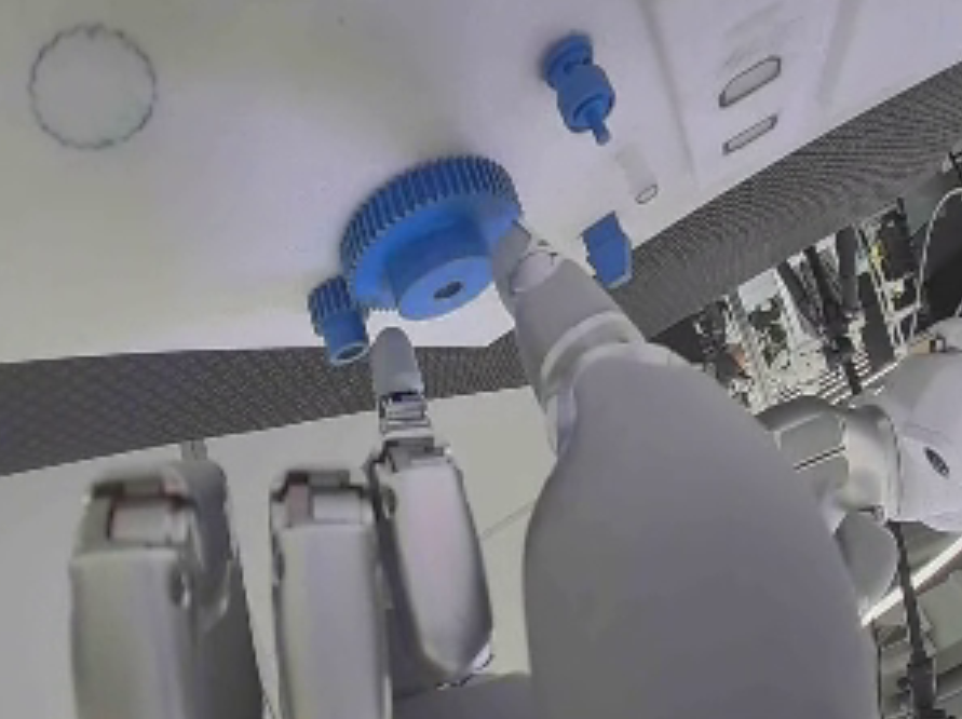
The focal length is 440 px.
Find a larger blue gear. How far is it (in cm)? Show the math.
Position in the image: (422, 244)
Opposite edges: (349, 281), (517, 197)
Size in pixels = √((517 - 349)² + (281 - 197)²) = 188 px
Real size ≈ 5.6 cm
Depth = focal length × real size / size in pixels = 440 × 5.6 / 188 = 13.1 cm
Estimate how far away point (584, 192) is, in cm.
16.8
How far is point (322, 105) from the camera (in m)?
0.080
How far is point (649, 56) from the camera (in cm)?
10.3
